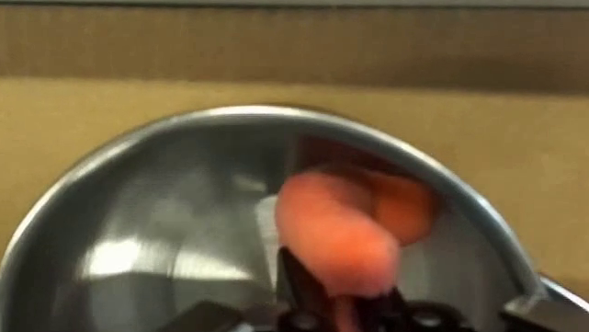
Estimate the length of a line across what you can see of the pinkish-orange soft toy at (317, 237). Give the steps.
Actual size ≈ 3.4 cm
Edge pixels: (275, 215), (396, 279)
Size in the image = √((396 − 275)² + (279 − 215)²) = 137 px
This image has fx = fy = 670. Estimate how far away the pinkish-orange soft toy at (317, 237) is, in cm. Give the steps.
Distance from the camera = focal length × actual size ÷ size in the image = 670 × 3.4 ÷ 137 = 16.6 cm
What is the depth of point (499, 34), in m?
0.176
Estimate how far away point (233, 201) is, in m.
0.183
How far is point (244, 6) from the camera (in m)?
0.185
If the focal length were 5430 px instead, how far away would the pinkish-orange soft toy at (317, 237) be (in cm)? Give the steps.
Distance from the camera = focal length × actual size ÷ size in the image = 5430 × 3.4 ÷ 137 = 134.8 cm
